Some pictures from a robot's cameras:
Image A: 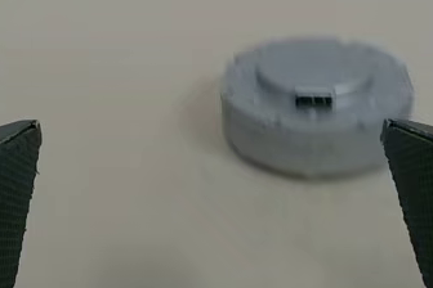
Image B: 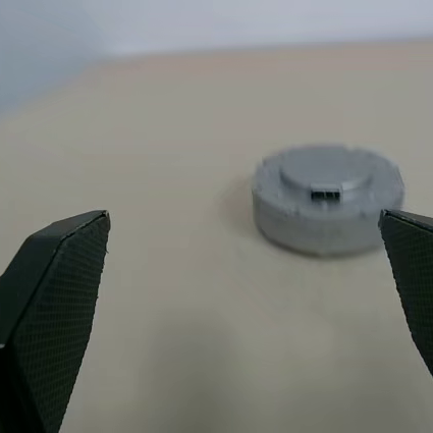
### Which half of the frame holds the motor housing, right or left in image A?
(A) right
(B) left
(A) right

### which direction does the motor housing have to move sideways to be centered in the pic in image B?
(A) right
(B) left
(B) left

